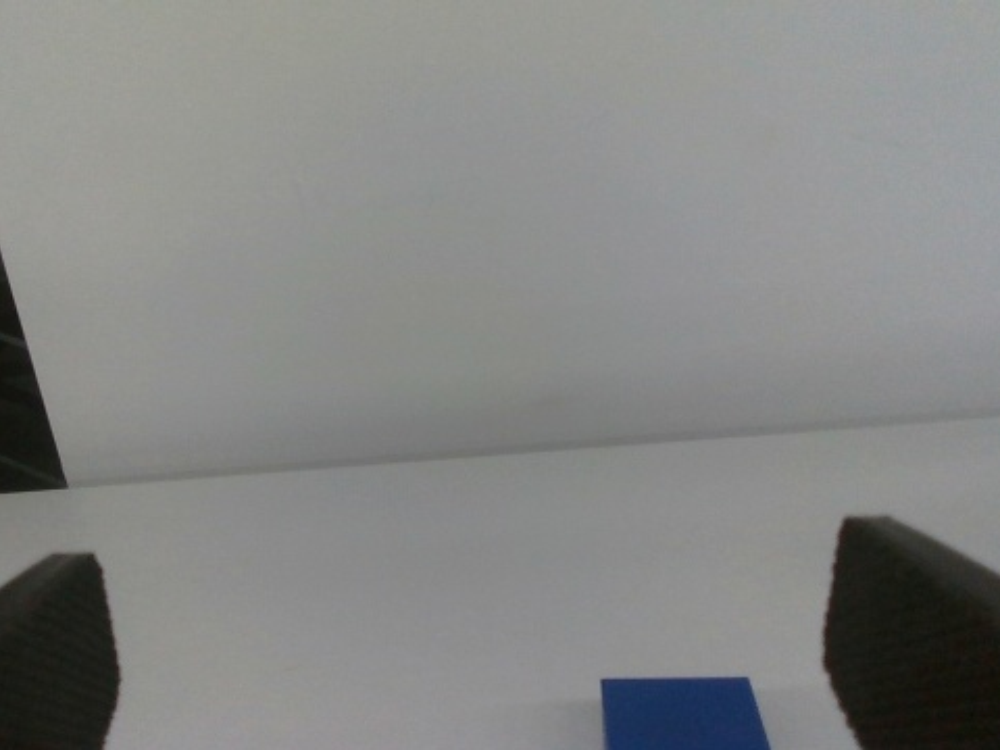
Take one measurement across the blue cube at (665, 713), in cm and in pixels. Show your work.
Actual size ≈ 5.2 cm
Edge pixels: (603, 713), (759, 713)
Apparent size = 759 − 603 = 156 px
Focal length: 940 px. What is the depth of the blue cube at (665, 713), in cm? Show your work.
Distance from the camera = focal length × actual size / apparent size = 940 × 5.2 / 156 = 31.3 cm
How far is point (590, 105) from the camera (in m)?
0.57
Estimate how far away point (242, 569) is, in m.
0.51
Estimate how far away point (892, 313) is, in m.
0.62
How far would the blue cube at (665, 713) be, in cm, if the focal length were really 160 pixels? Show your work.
Distance from the camera = focal length × actual size / apparent size = 160 × 5.2 / 156 = 5.3 cm
